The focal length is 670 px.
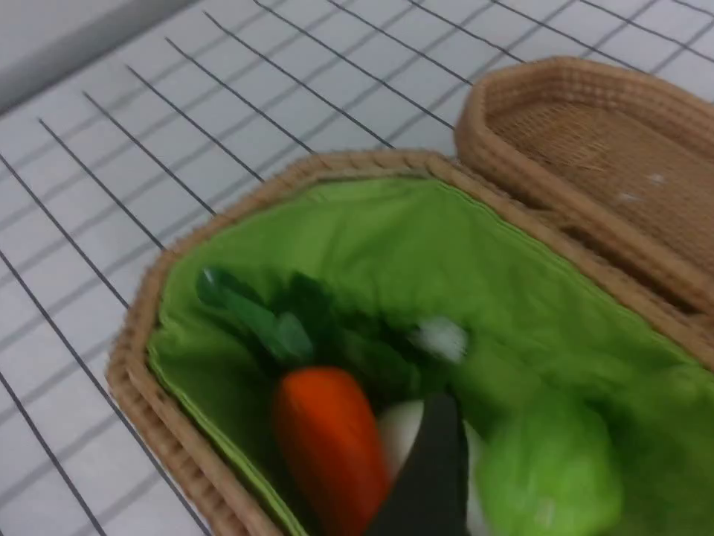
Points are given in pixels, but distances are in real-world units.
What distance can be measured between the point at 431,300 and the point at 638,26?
1.098 ft

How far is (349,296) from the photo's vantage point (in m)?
0.360

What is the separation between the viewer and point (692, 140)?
1.409 ft

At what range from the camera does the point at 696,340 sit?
0.902 ft

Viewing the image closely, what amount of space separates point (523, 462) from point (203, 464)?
0.468 ft

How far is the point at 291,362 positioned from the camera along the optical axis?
342 millimetres

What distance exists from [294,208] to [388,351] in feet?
0.332

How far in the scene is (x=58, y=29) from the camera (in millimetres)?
638

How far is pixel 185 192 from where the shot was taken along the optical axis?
0.518m

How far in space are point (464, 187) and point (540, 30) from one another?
29.9 cm

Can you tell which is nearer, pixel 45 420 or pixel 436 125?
pixel 45 420

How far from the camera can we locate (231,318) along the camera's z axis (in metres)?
0.327

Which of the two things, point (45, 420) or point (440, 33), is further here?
point (440, 33)

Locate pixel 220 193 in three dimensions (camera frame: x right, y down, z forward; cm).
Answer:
(-10.1, -5.5, 51.0)

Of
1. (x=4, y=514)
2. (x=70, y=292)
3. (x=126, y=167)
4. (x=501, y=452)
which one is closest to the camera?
(x=501, y=452)

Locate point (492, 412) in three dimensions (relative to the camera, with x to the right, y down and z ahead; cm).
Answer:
(7.0, 7.5, 34.6)

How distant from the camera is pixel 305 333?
0.341 metres

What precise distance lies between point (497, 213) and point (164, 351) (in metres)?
0.163

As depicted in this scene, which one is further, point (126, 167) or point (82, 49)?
point (82, 49)

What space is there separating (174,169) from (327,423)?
0.297 m

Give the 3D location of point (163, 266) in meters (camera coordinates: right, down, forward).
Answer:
(-0.087, 0.000, 0.310)

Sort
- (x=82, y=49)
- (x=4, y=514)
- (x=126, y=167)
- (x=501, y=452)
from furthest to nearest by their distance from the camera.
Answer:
1. (x=82, y=49)
2. (x=126, y=167)
3. (x=4, y=514)
4. (x=501, y=452)

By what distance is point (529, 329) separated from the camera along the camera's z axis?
33.6cm
